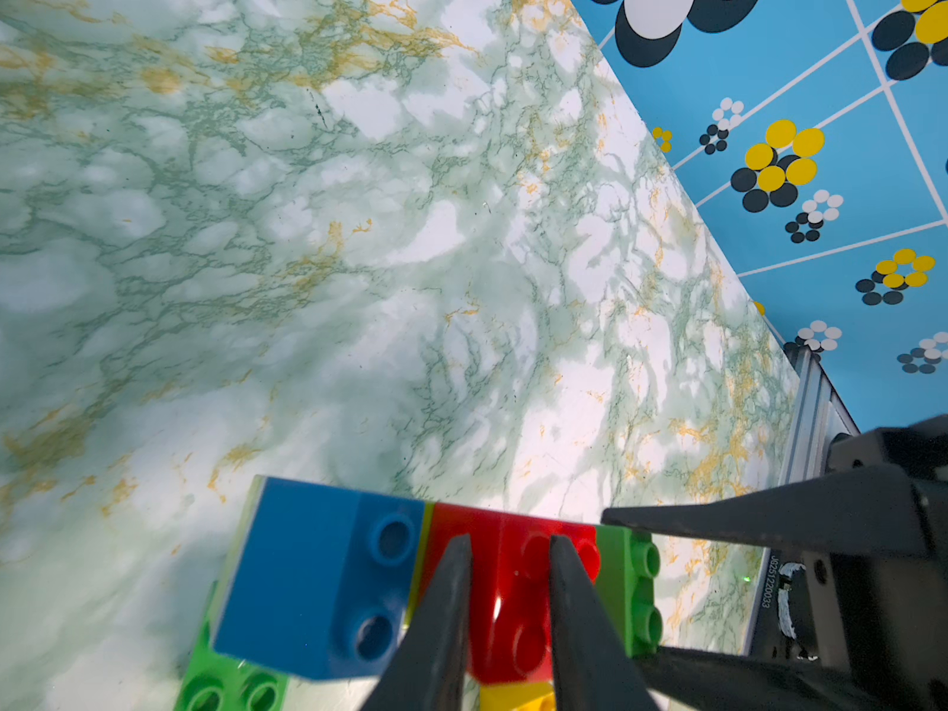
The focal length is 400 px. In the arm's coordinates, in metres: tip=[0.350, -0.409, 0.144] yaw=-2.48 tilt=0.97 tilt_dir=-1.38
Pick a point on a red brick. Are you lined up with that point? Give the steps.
Red brick: pixel (513, 591)
Where the gripper would land if lowered straight down: (500, 559)
Gap right in the picture ≈ 0.001 m
Gap up in the picture ≈ -0.006 m
Picture right, in the arm's axes = (cos(yaw), sin(yaw)) = (cos(-2.48), sin(-2.48)) = (-0.789, -0.614)
Picture up, in the arm's axes = (-sin(yaw), cos(yaw)) = (0.614, -0.789)
Move = gap right × picture right + gap up × picture up = 0.001 × (-0.789, -0.614) + (-0.006) × (0.614, -0.789) = (-0.004, 0.004) m
Goal = tip + move = (0.350, -0.409) + (-0.004, 0.004) = (0.346, -0.405) m
Distance to move = √((-0.004)² + 0.004²) = 0.006 m
Lined up (within 0.02 m)? 0.006 < 0.02, so yes
